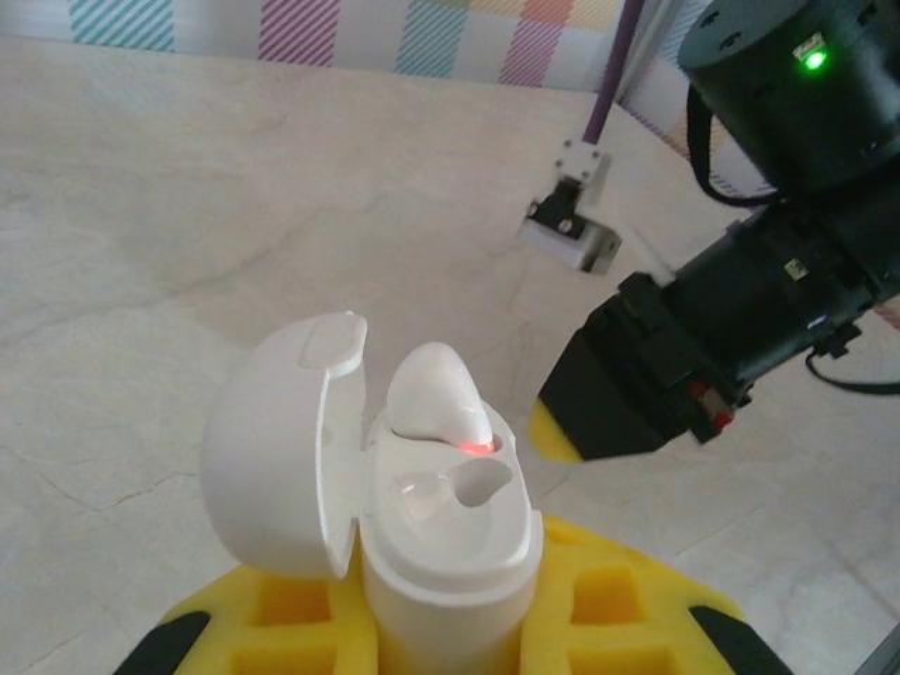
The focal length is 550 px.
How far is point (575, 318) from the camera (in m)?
0.448
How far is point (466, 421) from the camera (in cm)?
7.6
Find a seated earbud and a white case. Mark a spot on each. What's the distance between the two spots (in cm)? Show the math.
Seated earbud: pixel (433, 401), depth ≈ 7.7 cm
White case: pixel (422, 535), depth ≈ 6.3 cm
Difference in the image plane ≈ 1.4 cm
Depth difference = 7.7 − 6.3 = 1.4 cm
Straight-line distance = √(difference in the image plane² + depth difference²) = √(1.4² + 1.4²) = 2.0 cm
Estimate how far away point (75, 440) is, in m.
0.259
